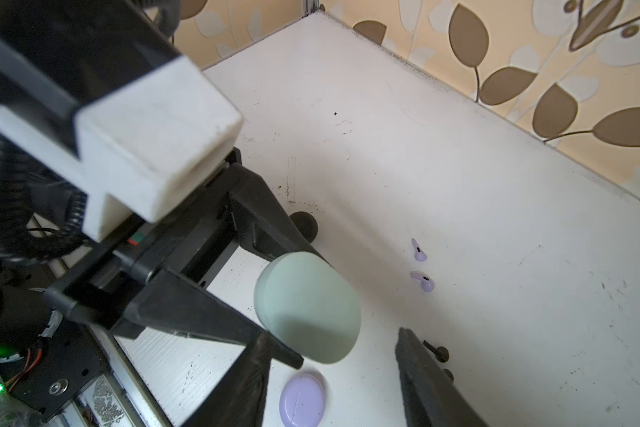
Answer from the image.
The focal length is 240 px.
how far do I still have to push forward to be even with the lilac earbud at x=419, y=254
Answer:
Approx. 21.8 cm
Looking at this frame, should the TCP go left to align with the lilac earbud at x=419, y=254? True or false?
Answer:
False
